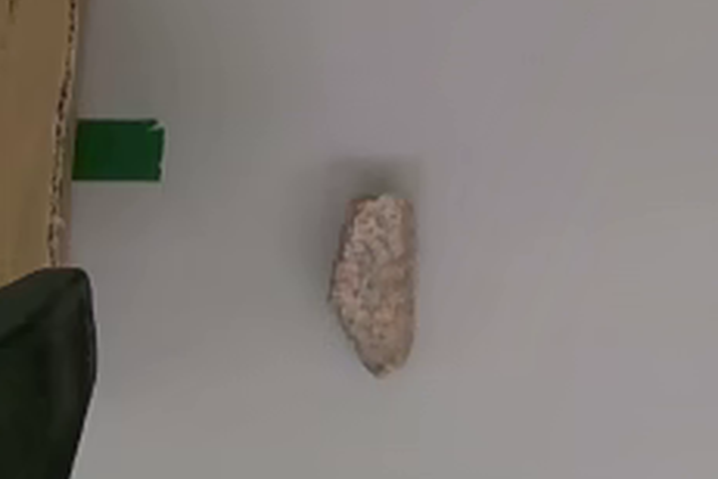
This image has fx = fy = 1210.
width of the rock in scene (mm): 31
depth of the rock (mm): 467
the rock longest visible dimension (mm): 67
